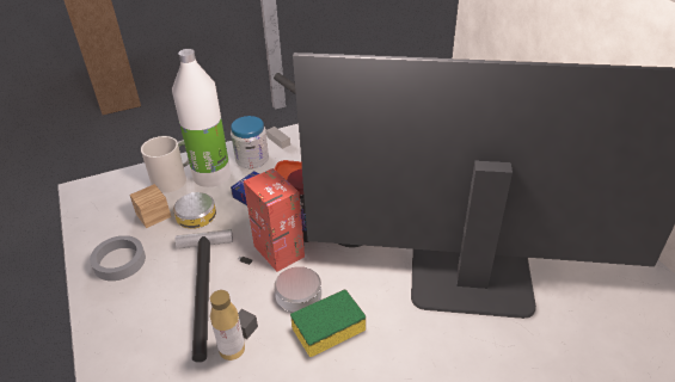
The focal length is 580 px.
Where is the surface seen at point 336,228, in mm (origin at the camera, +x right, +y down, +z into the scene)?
(-2, 68, 1042)

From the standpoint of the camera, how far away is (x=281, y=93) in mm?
2814

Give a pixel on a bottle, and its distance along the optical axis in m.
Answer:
[201,122], 1.203 m

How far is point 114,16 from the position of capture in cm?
259.8

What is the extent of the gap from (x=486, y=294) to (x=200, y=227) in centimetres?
58.7

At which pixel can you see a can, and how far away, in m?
(195,210), 1.200 m

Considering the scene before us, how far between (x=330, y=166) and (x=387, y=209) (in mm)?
130

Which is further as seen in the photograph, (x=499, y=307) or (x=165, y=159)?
(x=165, y=159)

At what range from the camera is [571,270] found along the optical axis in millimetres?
1096

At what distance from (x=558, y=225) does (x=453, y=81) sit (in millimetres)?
330

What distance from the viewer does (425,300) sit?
1.04 meters

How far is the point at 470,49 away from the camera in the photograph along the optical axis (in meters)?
1.50

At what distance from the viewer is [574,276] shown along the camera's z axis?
108.5 centimetres

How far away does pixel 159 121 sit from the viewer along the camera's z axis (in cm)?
280.4

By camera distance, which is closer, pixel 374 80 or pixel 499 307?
pixel 374 80

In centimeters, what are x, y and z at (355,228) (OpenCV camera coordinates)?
(3.2, 6.7, 103.6)

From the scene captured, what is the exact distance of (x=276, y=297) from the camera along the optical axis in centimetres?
104.1

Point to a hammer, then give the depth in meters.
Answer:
[202, 284], 1.059 meters
